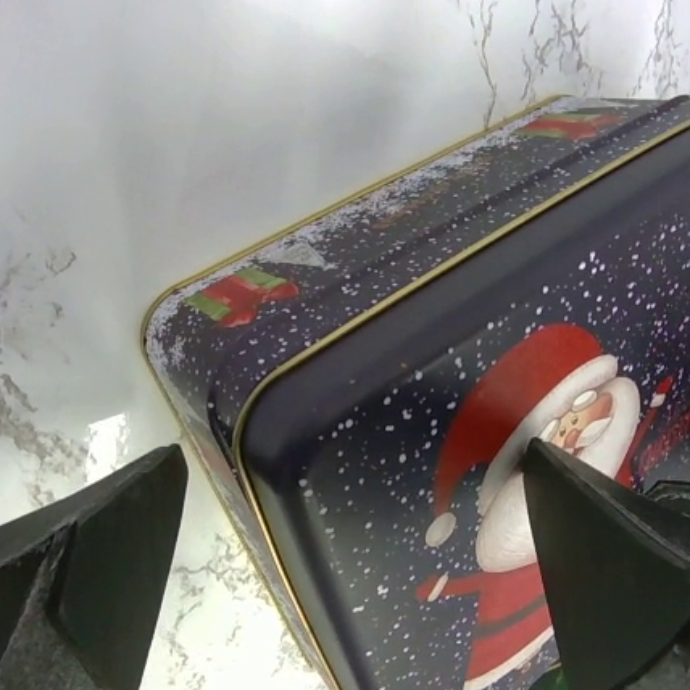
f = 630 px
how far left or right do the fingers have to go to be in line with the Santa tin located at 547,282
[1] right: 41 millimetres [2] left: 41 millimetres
1
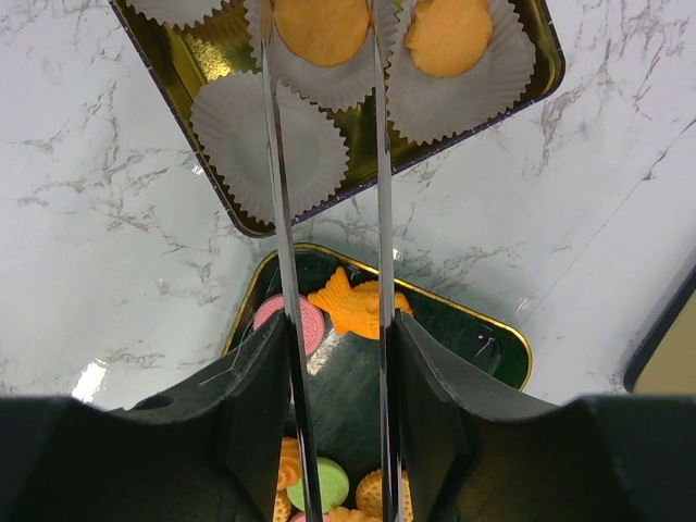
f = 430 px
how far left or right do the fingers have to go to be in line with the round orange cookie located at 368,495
Right: 17 millimetres
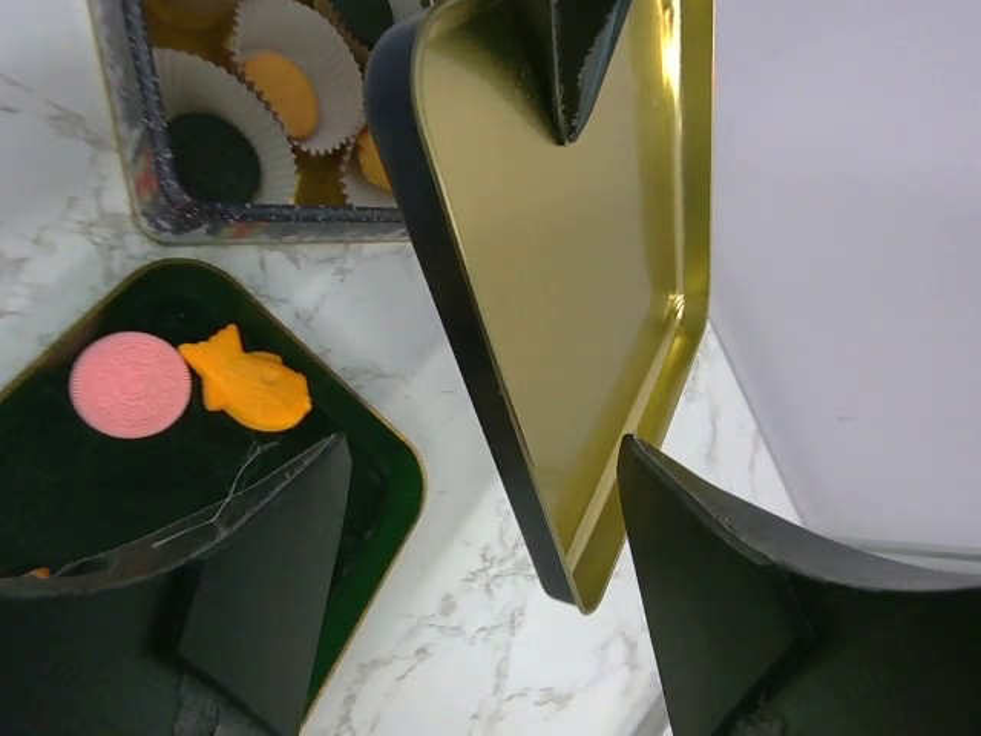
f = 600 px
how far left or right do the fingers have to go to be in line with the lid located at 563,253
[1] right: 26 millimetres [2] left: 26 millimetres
1
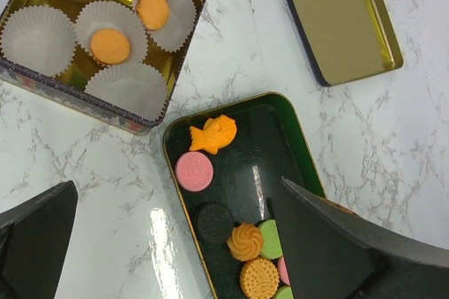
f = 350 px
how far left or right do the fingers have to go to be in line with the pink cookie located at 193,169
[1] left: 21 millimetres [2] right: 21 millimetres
2
